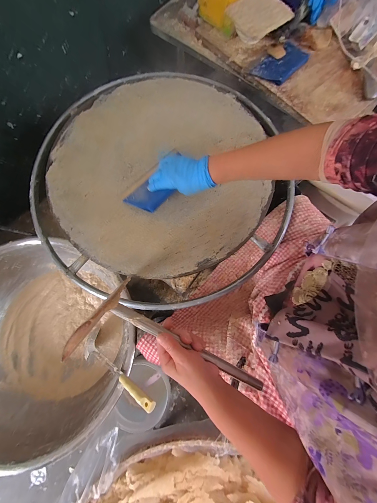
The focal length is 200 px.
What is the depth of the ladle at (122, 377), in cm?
59.0
